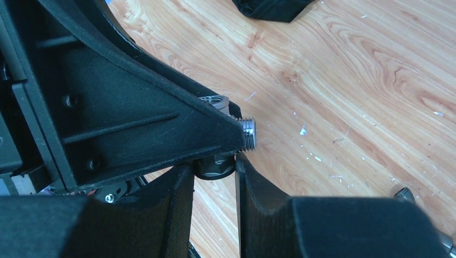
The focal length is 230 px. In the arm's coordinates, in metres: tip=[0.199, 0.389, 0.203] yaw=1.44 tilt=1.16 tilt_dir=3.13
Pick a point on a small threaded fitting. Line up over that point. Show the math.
Small threaded fitting: at (247, 122)
Going straight down, the gripper lands at: (216, 157)
Offset right in the picture ≈ 0.025 m
Offset up in the picture ≈ 0.013 m
Picture right, in the arm's axes = (cos(yaw), sin(yaw)) = (cos(1.44), sin(1.44)) = (0.130, 0.991)
Picture up, in the arm's axes = (-sin(yaw), cos(yaw)) = (-0.991, 0.130)
Move = offset right × picture right + offset up × picture up = 0.025 × (0.130, 0.991) + 0.013 × (-0.991, 0.130) = (-0.010, 0.026) m
Goal = tip + move = (0.199, 0.389) + (-0.010, 0.026) = (0.189, 0.415) m
Length of the move = √((-0.010)² + 0.026²) = 0.028 m
Lined up to begin with (within 0.02 m)? 0.028 ≥ 0.02, so no
